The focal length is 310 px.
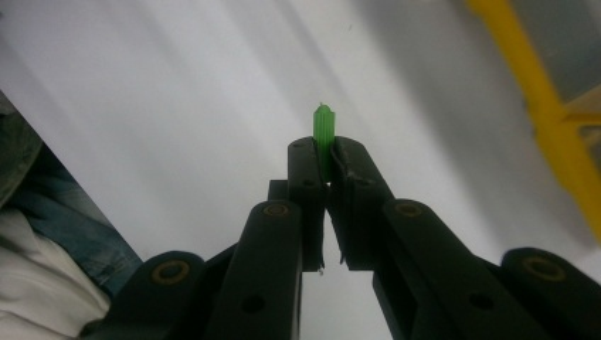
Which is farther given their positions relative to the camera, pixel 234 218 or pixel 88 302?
pixel 88 302

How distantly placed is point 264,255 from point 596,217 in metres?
0.31

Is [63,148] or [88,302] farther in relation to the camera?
[88,302]

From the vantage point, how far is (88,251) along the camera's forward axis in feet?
1.17

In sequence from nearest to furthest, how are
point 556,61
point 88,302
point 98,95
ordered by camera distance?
1. point 556,61
2. point 98,95
3. point 88,302

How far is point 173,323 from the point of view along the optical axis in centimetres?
4.9

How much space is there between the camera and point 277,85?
247 millimetres

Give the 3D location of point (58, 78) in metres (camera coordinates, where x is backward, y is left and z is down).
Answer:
(-0.245, 0.194, -0.073)

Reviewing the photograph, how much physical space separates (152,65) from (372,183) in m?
0.23

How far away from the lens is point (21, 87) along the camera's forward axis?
0.25 metres

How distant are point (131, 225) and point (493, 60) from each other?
0.33m

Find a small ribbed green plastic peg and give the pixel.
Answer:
(323,128)

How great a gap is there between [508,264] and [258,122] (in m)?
0.21

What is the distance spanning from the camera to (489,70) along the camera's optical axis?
24.7 centimetres

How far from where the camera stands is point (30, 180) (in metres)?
0.38

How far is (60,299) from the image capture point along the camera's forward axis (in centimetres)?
34.4

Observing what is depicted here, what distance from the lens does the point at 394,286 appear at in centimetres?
7.3

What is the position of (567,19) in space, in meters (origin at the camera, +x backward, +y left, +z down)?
(-0.216, -0.188, -0.106)
